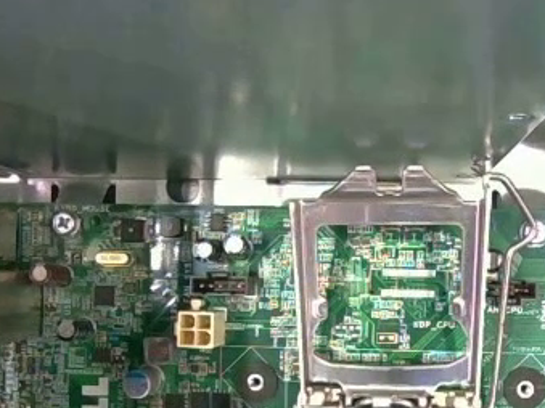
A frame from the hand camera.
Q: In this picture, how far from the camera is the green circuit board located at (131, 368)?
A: 184 mm
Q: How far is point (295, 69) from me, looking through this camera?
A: 92 mm
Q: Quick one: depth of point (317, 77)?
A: 95 mm
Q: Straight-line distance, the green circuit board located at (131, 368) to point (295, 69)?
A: 122 mm
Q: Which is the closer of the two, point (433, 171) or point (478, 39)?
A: point (478, 39)
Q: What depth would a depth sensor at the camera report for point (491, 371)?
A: 167 mm
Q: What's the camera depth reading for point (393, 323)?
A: 173 mm
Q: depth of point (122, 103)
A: 114 mm
